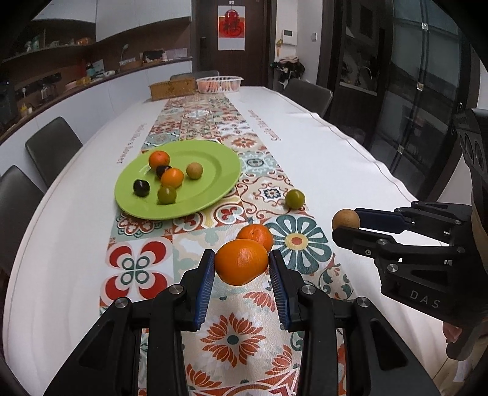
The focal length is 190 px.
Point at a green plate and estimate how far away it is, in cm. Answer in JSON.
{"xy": [221, 164], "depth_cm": 31.7}
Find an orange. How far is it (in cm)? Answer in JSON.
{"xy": [241, 260], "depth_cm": 10.6}
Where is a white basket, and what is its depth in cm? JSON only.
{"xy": [222, 83], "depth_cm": 80.8}
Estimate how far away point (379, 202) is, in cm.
27.8
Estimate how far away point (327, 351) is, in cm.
4.0
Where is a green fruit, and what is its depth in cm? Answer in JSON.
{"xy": [295, 198], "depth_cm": 24.9}
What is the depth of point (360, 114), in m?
1.801
